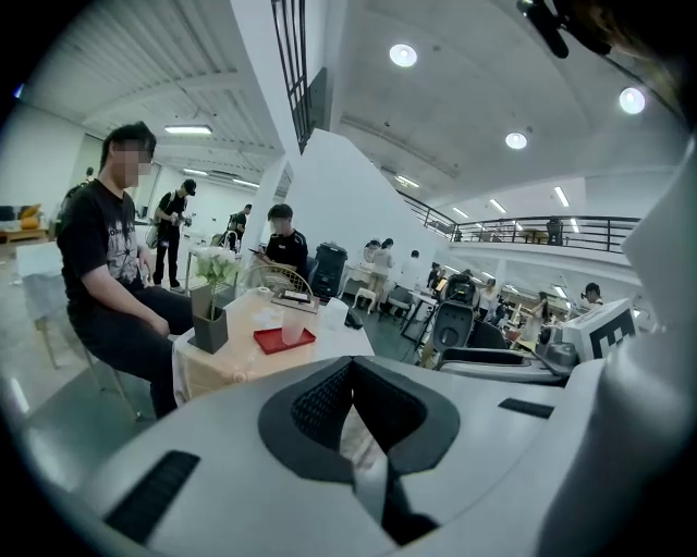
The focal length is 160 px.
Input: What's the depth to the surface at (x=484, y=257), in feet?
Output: The scene depth at the surface at (x=484, y=257) is 13.4 feet.
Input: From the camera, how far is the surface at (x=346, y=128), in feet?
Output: The surface at (x=346, y=128) lies at roughly 13.4 feet from the camera.
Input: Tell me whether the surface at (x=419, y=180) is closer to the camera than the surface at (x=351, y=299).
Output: No
